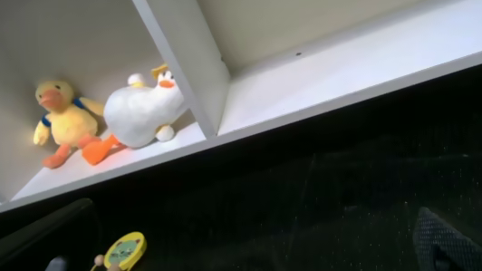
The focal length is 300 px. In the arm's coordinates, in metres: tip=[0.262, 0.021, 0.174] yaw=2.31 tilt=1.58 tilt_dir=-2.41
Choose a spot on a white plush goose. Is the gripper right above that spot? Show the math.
White plush goose: at (136, 113)
Spot straight below the gripper: below the image
Offset right in the image ~ -0.149 m
Offset up in the image ~ 0.232 m
Image right, in the arm's axes = (cos(yaw), sin(yaw)) = (cos(2.31), sin(2.31)) = (-0.674, 0.739)
Image up, in the arm's axes = (-sin(yaw), cos(yaw)) = (-0.739, -0.674)
Move = offset right * image right + offset up * image up = -0.149 * (-0.674, 0.739) + 0.232 * (-0.739, -0.674) = (-0.071, -0.266) m
Goal = tip + move = (0.262, 0.021) + (-0.071, -0.266) = (0.191, -0.245) m
Length of the move = sqrt((-0.071)**2 + (-0.266)**2) = 0.275 m
Lined up (within 0.02 m)? 0.275 >= 0.02, so no
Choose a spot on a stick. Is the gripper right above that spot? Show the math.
Stick: at (121, 250)
Spot straight below the gripper: below the image
Offset right in the image ~ -0.222 m
Offset up in the image ~ 0.158 m
Image right, in the arm's axes = (cos(yaw), sin(yaw)) = (cos(2.31), sin(2.31)) = (-0.674, 0.739)
Image up, in the arm's axes = (-sin(yaw), cos(yaw)) = (-0.739, -0.674)
Move = offset right * image right + offset up * image up = -0.222 * (-0.674, 0.739) + 0.158 * (-0.739, -0.674) = (0.033, -0.271) m
Goal = tip + move = (0.262, 0.021) + (0.033, -0.271) = (0.295, -0.250) m
Length of the move = sqrt(0.033**2 + (-0.271)**2) = 0.273 m
Lined up (within 0.02 m)? 0.273 >= 0.02, so no
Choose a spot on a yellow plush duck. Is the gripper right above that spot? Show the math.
Yellow plush duck: at (61, 122)
Spot straight below the gripper: below the image
Offset right in the image ~ -0.308 m
Offset up in the image ~ 0.309 m
Image right, in the arm's axes = (cos(yaw), sin(yaw)) = (cos(2.31), sin(2.31)) = (-0.674, 0.739)
Image up, in the arm's axes = (-sin(yaw), cos(yaw)) = (-0.739, -0.674)
Move = offset right * image right + offset up * image up = -0.308 * (-0.674, 0.739) + 0.309 * (-0.739, -0.674) = (-0.021, -0.436) m
Goal = tip + move = (0.262, 0.021) + (-0.021, -0.436) = (0.241, -0.415) m
Length of the move = sqrt((-0.021)**2 + (-0.436)**2) = 0.437 m
Lined up (within 0.02 m)? 0.437 >= 0.02, so no
